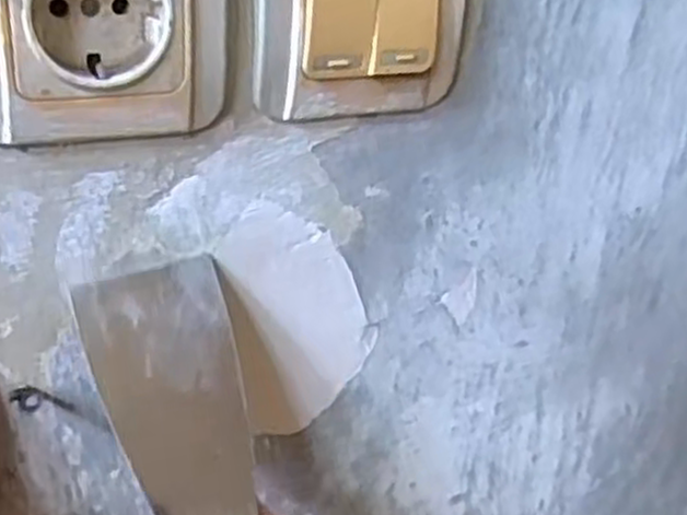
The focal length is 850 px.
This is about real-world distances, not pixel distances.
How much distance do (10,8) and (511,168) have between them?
206mm

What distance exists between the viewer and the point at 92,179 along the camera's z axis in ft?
0.90

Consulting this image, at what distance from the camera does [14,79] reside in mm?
244

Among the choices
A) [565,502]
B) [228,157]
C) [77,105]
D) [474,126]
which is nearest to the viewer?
[77,105]

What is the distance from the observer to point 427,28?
294 millimetres

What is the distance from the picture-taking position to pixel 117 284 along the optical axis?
289mm

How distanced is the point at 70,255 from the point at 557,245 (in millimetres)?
212

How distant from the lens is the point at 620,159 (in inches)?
14.99

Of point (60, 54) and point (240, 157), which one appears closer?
point (60, 54)

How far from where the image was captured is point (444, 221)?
34.9cm

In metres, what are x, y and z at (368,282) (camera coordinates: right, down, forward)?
(0.010, 0.010, 0.342)

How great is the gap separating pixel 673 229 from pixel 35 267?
294 mm

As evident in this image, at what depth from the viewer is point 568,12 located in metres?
0.34

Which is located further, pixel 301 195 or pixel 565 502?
pixel 565 502

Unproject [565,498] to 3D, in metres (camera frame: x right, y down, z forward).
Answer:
(0.114, 0.123, 0.447)

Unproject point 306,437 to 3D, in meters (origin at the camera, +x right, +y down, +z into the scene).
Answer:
(-0.015, 0.075, 0.357)

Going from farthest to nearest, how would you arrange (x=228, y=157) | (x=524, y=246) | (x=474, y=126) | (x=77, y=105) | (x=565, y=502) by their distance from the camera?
1. (x=565, y=502)
2. (x=524, y=246)
3. (x=474, y=126)
4. (x=228, y=157)
5. (x=77, y=105)

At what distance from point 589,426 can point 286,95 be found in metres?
0.25

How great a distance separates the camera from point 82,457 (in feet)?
1.03

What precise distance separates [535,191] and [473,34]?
81 mm

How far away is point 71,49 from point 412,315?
0.17 m

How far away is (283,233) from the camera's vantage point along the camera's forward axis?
0.32m

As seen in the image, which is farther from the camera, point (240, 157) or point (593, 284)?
point (593, 284)
